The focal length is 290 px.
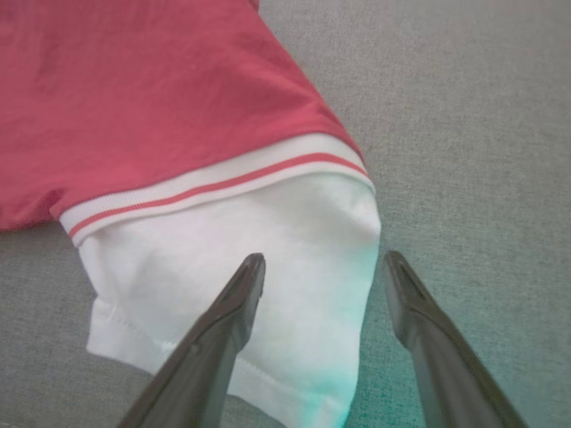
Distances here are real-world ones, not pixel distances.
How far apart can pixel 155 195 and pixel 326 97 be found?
11.1cm

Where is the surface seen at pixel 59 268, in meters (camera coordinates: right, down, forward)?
(-0.111, 0.027, 0.153)

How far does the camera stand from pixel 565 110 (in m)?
0.16

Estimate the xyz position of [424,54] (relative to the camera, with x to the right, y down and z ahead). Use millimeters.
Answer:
(93, -107, 194)

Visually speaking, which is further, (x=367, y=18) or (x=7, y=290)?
(x=367, y=18)

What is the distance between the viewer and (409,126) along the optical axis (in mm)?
162

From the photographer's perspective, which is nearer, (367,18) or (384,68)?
(384,68)

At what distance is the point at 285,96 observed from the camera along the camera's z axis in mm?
130

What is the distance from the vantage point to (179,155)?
15.1 centimetres

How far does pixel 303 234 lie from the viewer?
0.13 metres

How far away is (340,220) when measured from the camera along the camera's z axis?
0.12m

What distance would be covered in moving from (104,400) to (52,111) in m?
0.16

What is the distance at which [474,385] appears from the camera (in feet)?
0.17

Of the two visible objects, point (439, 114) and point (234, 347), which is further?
point (439, 114)

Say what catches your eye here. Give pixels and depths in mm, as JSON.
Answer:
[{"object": "white sleeve", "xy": [248, 238], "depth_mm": 134}]

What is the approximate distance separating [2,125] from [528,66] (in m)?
0.33

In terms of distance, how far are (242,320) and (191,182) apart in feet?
0.27

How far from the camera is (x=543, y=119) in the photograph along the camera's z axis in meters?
0.15
